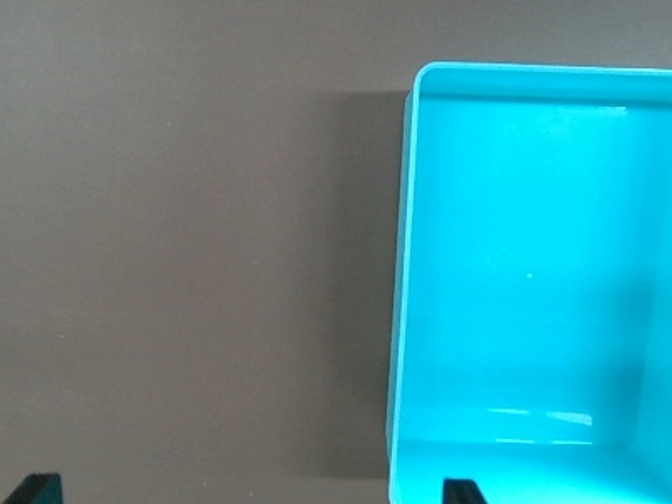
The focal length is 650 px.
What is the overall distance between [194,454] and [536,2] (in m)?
0.47

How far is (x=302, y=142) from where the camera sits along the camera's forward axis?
0.52 metres

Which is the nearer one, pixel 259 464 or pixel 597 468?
pixel 597 468

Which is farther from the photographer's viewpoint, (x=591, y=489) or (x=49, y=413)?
(x=49, y=413)

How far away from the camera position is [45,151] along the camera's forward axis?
20.25 inches

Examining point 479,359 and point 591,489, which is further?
point 479,359

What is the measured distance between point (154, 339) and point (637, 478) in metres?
0.41

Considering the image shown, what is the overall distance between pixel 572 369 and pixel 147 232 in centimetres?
37.9

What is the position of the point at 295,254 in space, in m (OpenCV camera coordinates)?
(-0.034, 0.002, 0.538)

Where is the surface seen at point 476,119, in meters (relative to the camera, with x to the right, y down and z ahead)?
(0.112, -0.106, 0.525)

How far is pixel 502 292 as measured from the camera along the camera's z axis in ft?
1.80

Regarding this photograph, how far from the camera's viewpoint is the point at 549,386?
1.852ft

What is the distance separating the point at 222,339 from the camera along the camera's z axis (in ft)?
1.80

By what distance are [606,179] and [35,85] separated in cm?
46.8

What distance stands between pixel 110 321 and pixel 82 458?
13.1cm

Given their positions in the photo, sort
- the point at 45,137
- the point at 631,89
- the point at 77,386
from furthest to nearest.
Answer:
the point at 77,386 > the point at 45,137 > the point at 631,89

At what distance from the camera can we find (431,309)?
1.802ft

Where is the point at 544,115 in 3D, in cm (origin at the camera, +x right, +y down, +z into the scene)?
(16.6, -10.9, 52.7)

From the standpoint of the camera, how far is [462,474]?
0.52 m

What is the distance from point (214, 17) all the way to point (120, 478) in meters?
0.40

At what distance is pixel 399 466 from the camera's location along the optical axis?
20.70 inches

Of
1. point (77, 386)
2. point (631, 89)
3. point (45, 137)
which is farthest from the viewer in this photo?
point (77, 386)

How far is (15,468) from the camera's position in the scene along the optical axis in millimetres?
560
